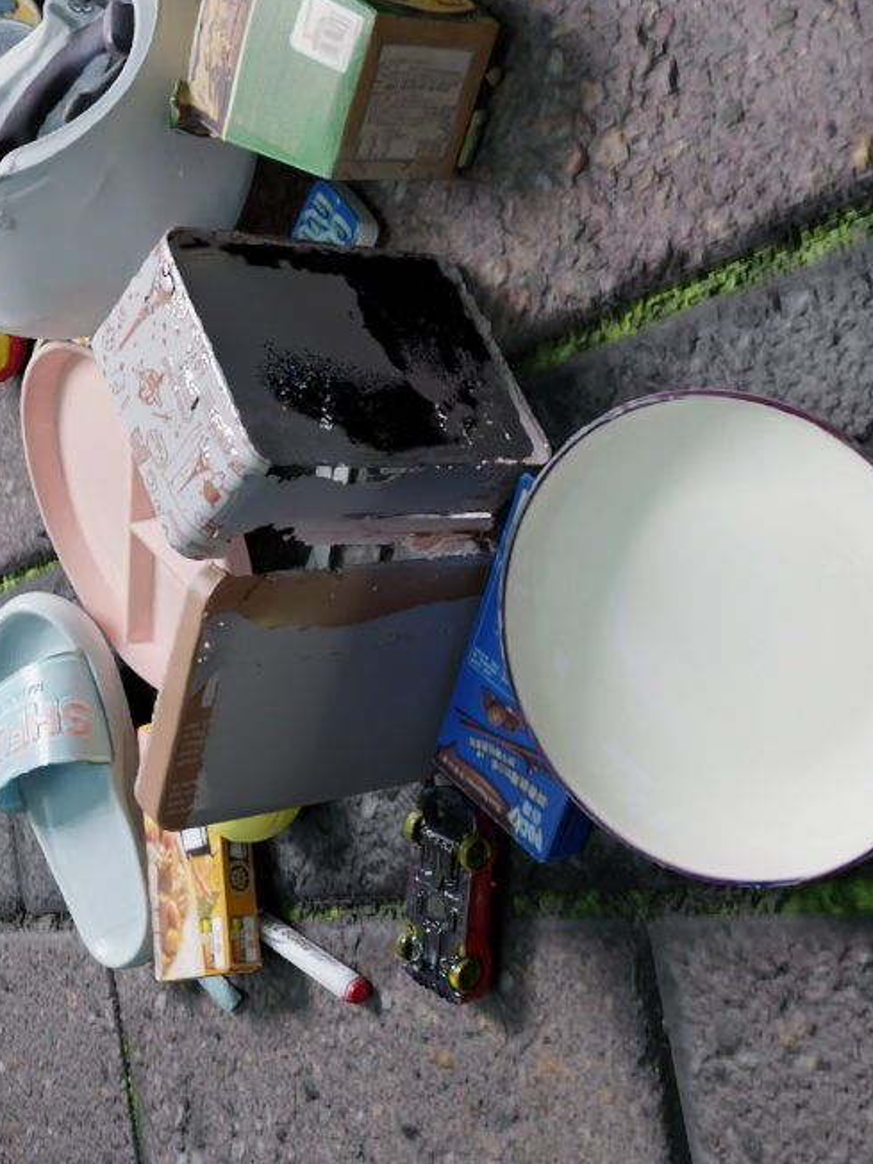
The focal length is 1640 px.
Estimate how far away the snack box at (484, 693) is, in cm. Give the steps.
Opposite edges: (520, 478), (580, 849)
Real size ≈ 16.9 cm
Size in the image = √((580 - 520)² + (849 - 478)²) = 376 px
Distance from the camera = focal length · real size / size in the image = 1640 · 16.9 / 376 = 73.7 cm
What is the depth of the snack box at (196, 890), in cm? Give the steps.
Opposite edges: (197, 826), (209, 976)
Real size ≈ 8.9 cm
Size in the image = √((209 - 197)² + (976 - 826)²) = 150 px
Distance from the camera = focal length · real size / size in the image = 1640 · 8.9 / 150 = 97.3 cm
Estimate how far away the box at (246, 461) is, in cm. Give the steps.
Opposite edges: (310, 243), (310, 804)
Real size ≈ 25.5 cm
Size in the image = 804 - 243 = 561 px
Distance from the camera = focal length · real size / size in the image = 1640 · 25.5 / 561 = 74.5 cm
